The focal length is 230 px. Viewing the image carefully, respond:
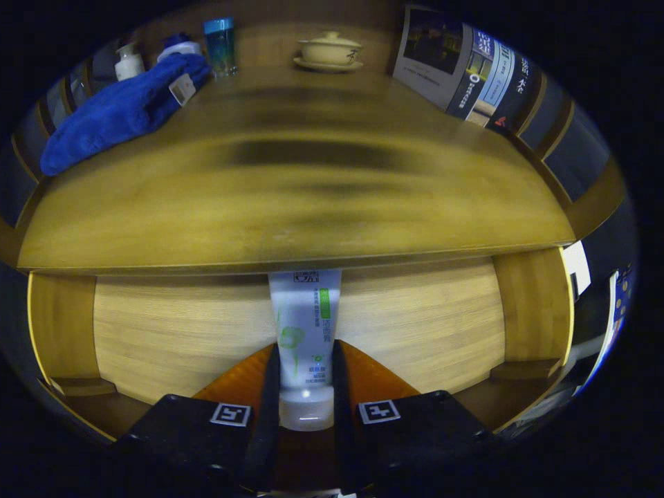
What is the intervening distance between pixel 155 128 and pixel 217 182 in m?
0.11

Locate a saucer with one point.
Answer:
(329,66)

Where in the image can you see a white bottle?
[128, 62]

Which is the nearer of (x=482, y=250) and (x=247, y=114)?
(x=482, y=250)

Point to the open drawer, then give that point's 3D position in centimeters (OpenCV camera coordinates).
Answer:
[176,332], at (-15.3, 9.5, 17.1)

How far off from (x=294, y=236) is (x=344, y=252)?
2.2cm

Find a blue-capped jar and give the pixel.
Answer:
[220,45]

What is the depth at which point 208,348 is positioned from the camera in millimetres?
172

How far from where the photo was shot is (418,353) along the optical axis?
0.20 meters

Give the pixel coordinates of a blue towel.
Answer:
(124, 111)

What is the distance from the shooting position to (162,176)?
10.0 centimetres

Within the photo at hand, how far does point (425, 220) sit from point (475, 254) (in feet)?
0.13

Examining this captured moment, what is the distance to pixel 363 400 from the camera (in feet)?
0.21

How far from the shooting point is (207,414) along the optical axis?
0.04m

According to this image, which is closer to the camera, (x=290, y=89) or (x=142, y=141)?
(x=142, y=141)

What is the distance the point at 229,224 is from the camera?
0.09 metres

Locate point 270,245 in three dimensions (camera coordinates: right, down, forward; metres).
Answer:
(-0.025, -0.002, 0.091)

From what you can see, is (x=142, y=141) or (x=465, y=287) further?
(x=465, y=287)

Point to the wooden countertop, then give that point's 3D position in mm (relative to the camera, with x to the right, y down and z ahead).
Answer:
(286, 200), at (-20, -26, 101)

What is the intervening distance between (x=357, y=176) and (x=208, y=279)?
179 mm

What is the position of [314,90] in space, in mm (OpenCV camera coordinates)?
(-11, -175, 164)

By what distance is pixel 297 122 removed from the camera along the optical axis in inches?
5.18

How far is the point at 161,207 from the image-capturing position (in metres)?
0.09
